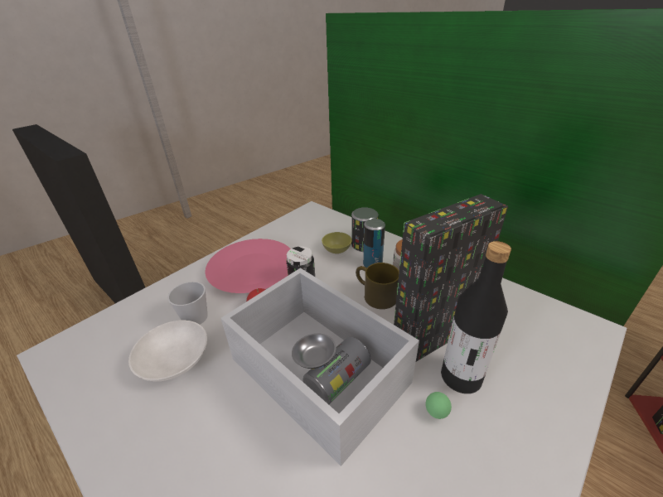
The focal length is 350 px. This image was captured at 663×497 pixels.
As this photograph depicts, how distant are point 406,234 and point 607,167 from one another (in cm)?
53.0

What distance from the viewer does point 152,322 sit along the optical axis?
816 mm

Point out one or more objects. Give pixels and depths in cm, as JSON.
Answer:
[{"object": "ball", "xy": [438, 405], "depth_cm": 58.8}, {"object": "bowl", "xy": [168, 350], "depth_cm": 74.3}, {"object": "can", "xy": [339, 369], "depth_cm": 62.1}]

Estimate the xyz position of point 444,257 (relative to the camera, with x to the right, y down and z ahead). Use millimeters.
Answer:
(183, 14, 572)

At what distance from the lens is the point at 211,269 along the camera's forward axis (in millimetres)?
946

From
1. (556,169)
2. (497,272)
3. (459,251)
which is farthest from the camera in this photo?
(556,169)

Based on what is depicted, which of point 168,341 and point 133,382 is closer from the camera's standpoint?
point 133,382

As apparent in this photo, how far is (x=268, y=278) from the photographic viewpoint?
0.926 m

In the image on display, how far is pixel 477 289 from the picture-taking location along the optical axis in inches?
21.26

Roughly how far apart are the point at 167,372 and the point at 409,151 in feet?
2.818

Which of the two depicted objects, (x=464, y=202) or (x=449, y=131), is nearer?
(x=464, y=202)

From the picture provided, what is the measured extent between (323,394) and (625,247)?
29.72 inches

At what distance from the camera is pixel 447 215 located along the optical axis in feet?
1.897

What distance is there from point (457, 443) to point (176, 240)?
2206 mm

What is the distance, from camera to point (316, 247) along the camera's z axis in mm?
1046

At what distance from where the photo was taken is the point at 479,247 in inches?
24.24

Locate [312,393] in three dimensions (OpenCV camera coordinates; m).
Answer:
(-0.028, 0.216, 0.523)

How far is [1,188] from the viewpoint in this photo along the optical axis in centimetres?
213.7
